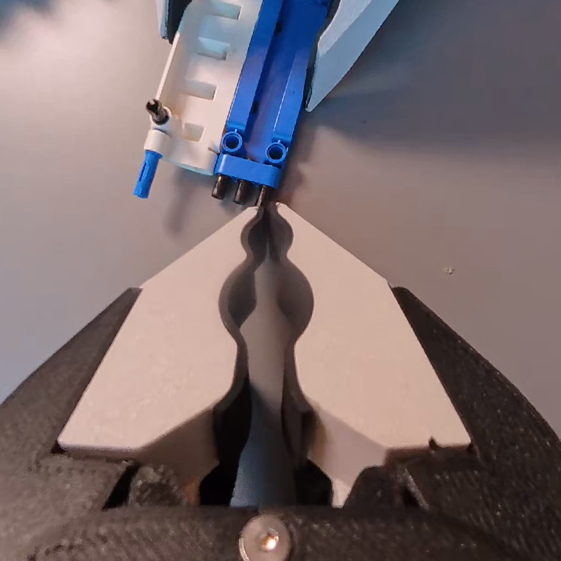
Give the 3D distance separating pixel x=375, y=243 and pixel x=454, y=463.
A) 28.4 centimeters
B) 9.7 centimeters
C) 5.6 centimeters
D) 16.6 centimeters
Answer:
B) 9.7 centimeters
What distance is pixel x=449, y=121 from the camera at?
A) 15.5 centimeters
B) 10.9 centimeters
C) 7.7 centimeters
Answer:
A) 15.5 centimeters
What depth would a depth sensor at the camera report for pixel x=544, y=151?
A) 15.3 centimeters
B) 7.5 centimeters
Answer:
A) 15.3 centimeters
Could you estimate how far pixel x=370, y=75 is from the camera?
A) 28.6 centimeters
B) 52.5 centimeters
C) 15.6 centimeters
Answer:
C) 15.6 centimeters
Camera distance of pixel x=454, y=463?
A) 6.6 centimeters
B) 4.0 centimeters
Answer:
A) 6.6 centimeters
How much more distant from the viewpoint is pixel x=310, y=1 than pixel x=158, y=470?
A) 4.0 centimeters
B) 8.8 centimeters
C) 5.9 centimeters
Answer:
B) 8.8 centimeters
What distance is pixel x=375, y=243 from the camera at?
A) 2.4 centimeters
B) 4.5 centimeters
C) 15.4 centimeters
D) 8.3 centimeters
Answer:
C) 15.4 centimeters
